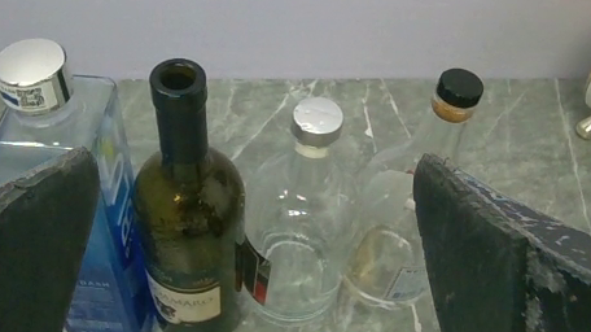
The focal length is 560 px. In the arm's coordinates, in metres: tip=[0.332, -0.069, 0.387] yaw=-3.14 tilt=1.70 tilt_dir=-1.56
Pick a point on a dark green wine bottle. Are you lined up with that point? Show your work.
Dark green wine bottle: pixel (188, 201)
Where the gripper would land if it went straight down: below the image
Gap right in the image ~ -0.034 m
Gap up in the image ~ 0.108 m
Image right, in the arm's axes = (cos(yaw), sin(yaw)) = (cos(-3.14), sin(-3.14)) = (-1.000, -0.002)
Image up, in the arm's axes = (-sin(yaw), cos(yaw)) = (0.002, -1.000)
Move = gap right * image right + gap up * image up = -0.034 * (-1.000, -0.002) + 0.108 * (0.002, -1.000) = (0.034, -0.108) m
Goal = tip + move = (0.332, -0.069) + (0.034, -0.108) = (0.366, -0.177) m
Distance to move = sqrt(0.034**2 + (-0.108)**2) = 0.113 m
Lined up (within 0.02 m)? 0.113 >= 0.02, so no
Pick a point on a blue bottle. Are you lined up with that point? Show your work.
Blue bottle: pixel (62, 114)
Where the gripper would land if it went straight down: below the image
Gap right in the image ~ -0.094 m
Gap up in the image ~ 0.097 m
Image right, in the arm's axes = (cos(yaw), sin(yaw)) = (cos(-3.14), sin(-3.14)) = (-1.000, -0.002)
Image up, in the arm's axes = (-sin(yaw), cos(yaw)) = (0.002, -1.000)
Move = gap right * image right + gap up * image up = -0.094 * (-1.000, -0.002) + 0.097 * (0.002, -1.000) = (0.094, -0.097) m
Goal = tip + move = (0.332, -0.069) + (0.094, -0.097) = (0.426, -0.166) m
Distance to move = sqrt(0.094**2 + (-0.097)**2) = 0.135 m
Lined up (within 0.02 m)? 0.135 >= 0.02, so no
